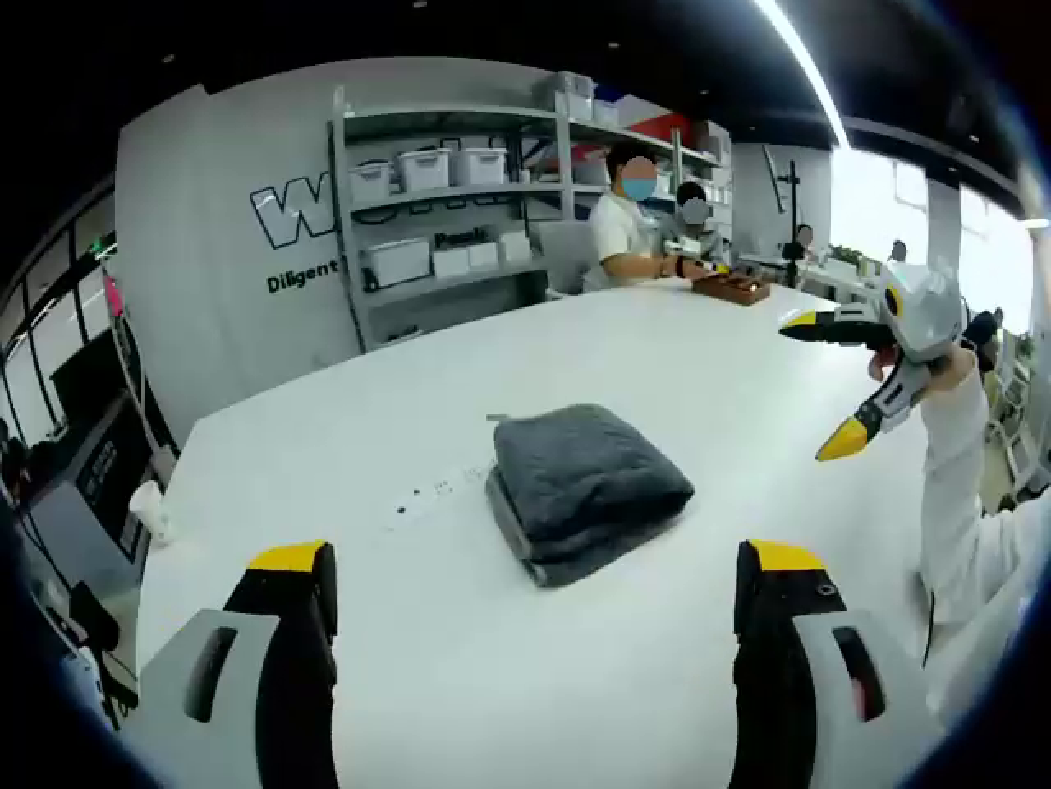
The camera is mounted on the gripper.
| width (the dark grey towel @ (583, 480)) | 7.2 in |
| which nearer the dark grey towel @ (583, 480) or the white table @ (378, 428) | The dark grey towel |
